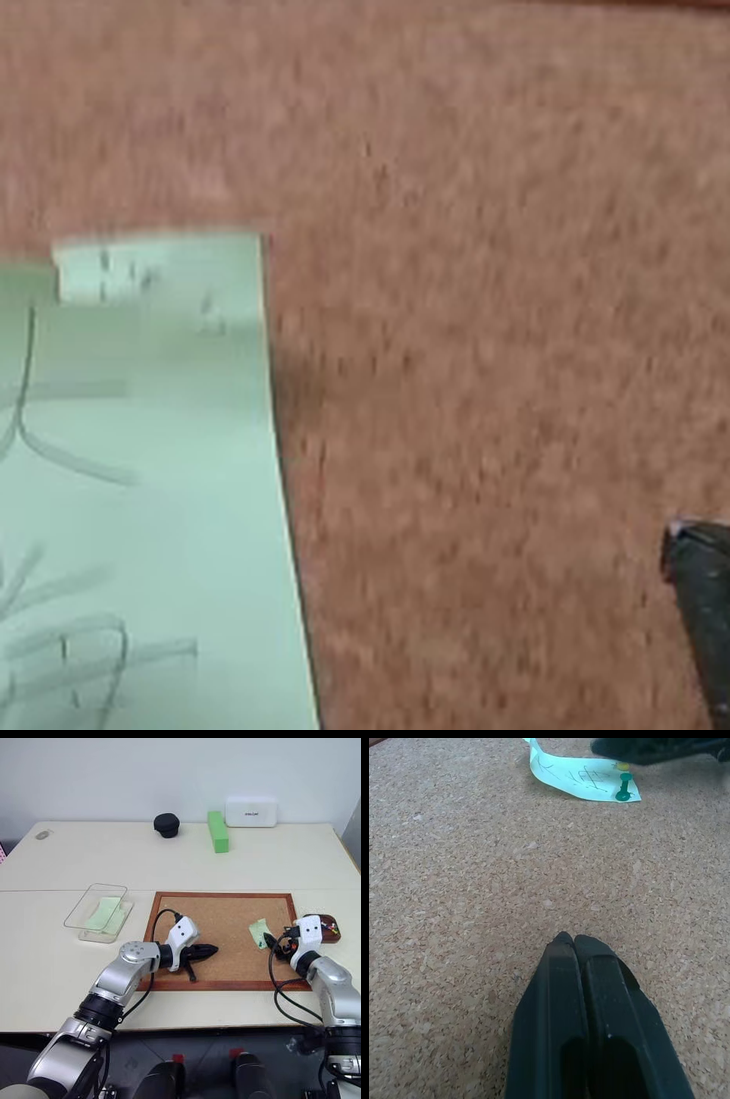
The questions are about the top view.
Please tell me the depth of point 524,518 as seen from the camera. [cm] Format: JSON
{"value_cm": 12.6}
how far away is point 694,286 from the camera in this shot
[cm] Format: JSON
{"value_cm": 15.2}
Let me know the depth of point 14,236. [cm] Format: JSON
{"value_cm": 16.4}
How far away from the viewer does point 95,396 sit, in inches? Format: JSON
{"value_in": 5.5}
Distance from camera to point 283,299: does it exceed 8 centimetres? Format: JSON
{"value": true}
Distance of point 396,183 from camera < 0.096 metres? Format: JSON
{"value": false}
